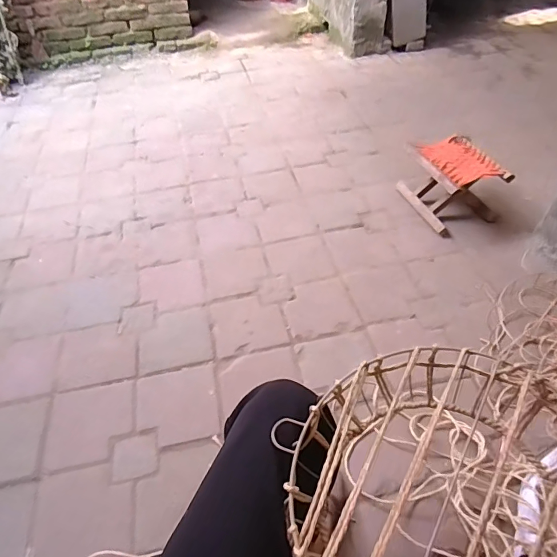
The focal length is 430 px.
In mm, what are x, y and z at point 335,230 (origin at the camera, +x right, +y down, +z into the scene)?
(195, -163, 1466)

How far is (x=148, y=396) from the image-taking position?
1041 mm

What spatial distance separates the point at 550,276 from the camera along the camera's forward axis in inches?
50.15

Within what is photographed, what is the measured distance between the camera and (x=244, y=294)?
1.283 m

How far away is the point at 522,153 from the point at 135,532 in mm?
1779

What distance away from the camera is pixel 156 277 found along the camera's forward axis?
1.349 m

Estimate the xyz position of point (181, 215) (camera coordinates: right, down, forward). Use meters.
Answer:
(-0.352, -0.227, 1.553)

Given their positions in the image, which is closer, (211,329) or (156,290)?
(211,329)

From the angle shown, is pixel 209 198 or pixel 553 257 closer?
pixel 553 257

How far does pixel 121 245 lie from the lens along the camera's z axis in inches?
57.99

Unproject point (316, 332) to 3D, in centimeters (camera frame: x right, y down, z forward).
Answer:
(10.1, 14.6, 115.1)

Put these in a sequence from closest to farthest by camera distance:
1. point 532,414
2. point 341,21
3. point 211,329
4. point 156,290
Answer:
point 532,414 → point 211,329 → point 156,290 → point 341,21

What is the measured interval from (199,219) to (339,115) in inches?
37.17

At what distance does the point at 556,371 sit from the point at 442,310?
0.999 ft

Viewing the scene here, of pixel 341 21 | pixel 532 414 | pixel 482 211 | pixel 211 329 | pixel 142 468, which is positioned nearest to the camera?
pixel 142 468

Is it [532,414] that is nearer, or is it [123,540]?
[123,540]

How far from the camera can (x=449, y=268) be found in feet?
4.304

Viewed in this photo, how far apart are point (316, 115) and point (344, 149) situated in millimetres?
323

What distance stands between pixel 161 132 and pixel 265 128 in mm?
485

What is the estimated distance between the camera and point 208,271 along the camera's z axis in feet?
4.421

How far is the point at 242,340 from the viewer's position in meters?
1.146

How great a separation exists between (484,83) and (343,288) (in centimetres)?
173.2

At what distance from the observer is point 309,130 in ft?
6.411
